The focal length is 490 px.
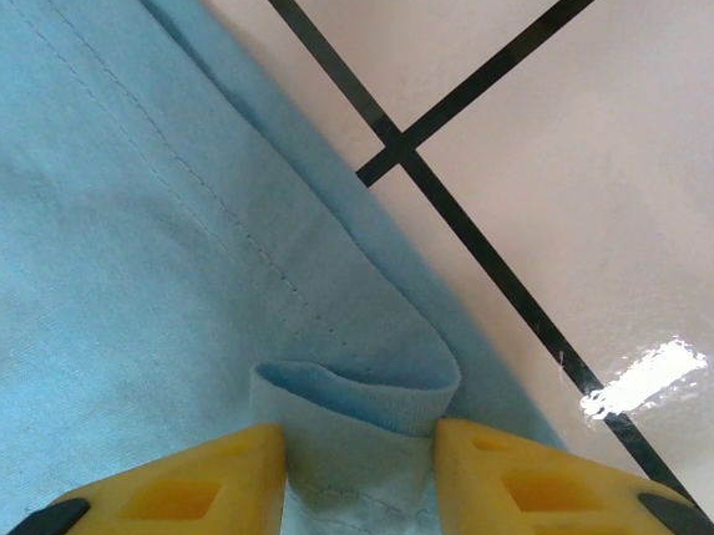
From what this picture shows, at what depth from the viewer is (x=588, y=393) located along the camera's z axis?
9.3 centimetres

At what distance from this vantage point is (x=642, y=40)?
85 mm

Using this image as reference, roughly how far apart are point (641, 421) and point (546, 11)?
0.077 m

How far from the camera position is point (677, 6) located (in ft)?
0.274

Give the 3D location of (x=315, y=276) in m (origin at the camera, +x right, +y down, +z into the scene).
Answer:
(-0.008, 0.002, 0.097)

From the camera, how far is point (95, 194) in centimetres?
10.3

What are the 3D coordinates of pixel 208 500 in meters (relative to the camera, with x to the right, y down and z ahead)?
(-0.022, 0.034, 0.071)

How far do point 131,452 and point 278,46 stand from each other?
9.5cm

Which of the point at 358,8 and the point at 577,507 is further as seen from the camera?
the point at 358,8

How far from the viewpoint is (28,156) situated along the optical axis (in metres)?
0.105

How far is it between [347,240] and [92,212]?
56 mm

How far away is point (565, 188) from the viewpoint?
3.54 inches

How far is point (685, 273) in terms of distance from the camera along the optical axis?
0.088 metres

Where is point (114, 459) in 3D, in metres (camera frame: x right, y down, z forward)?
(-0.057, 0.045, 0.113)

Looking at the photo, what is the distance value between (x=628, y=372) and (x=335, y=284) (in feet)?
0.188

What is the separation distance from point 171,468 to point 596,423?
7.6 cm

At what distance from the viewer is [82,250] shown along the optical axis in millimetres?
105

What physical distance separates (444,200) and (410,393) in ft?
0.119

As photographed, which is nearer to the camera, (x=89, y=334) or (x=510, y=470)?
(x=510, y=470)

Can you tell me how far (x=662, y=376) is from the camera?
0.091m

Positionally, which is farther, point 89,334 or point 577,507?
point 89,334
